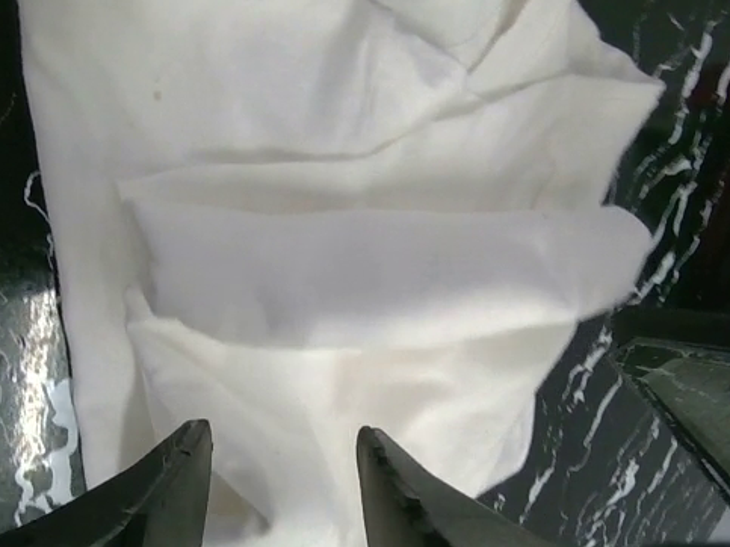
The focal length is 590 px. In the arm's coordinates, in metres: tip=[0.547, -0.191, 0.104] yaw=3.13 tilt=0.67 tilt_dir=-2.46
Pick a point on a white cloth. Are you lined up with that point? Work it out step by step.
White cloth: at (328, 198)
Where the gripper would land if it went straight down: (213, 370)
Gap right in the image ≈ 0.051 m
Gap up in the image ≈ 0.046 m
Image right, in the arm's axes = (cos(yaw), sin(yaw)) = (cos(3.13), sin(3.13)) = (-1.000, 0.012)
Image up, in the arm's axes = (-sin(yaw), cos(yaw)) = (-0.012, -1.000)
Move = gap right × image right + gap up × image up = 0.051 × (-1.000, 0.012) + 0.046 × (-0.012, -1.000) = (-0.052, -0.045) m
Target = tip + move = (0.547, -0.191) + (-0.052, -0.045) = (0.495, -0.236) m
Distance to move = √((-0.052)² + (-0.045)²) = 0.069 m
Lined up (within 0.02 m)? 0.069 ≥ 0.02, so no
